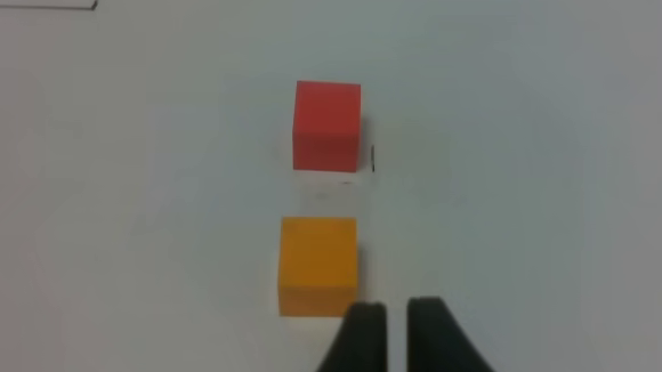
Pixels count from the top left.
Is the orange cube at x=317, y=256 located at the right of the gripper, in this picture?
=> no
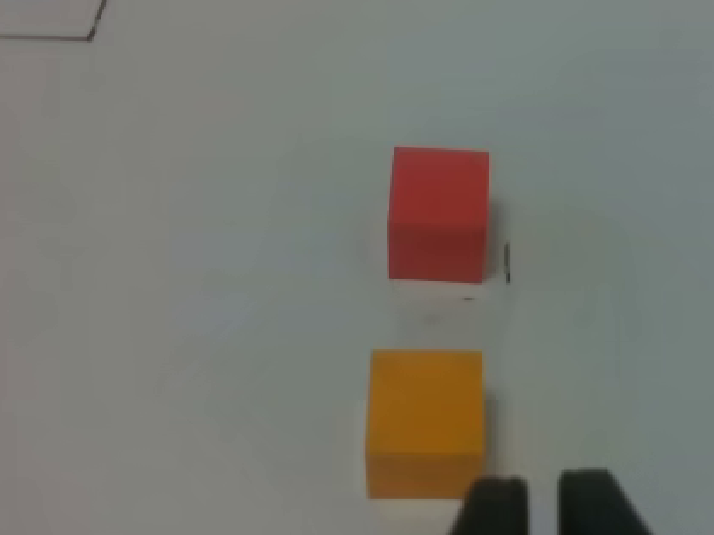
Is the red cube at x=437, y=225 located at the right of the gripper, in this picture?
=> no
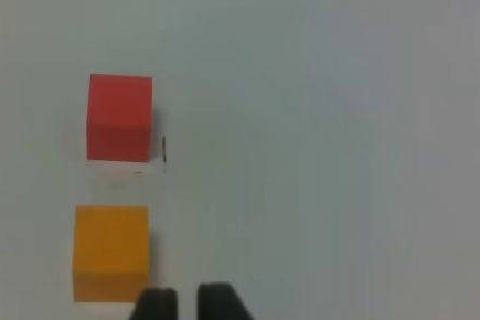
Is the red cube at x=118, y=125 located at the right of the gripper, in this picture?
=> no
